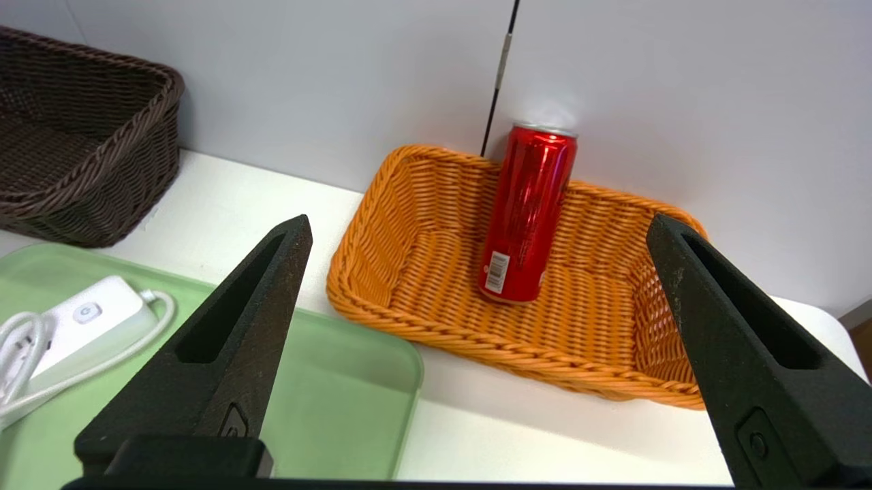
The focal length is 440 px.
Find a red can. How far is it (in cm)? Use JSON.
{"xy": [540, 154], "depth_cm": 34.2}
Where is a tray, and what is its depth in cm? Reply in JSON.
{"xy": [349, 375], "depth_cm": 36.2}
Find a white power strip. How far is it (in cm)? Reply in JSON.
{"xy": [104, 318], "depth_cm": 33.6}
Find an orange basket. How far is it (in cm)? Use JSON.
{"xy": [588, 341], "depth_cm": 39.5}
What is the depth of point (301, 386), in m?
0.351
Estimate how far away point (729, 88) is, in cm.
32.8
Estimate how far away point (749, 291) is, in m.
0.089
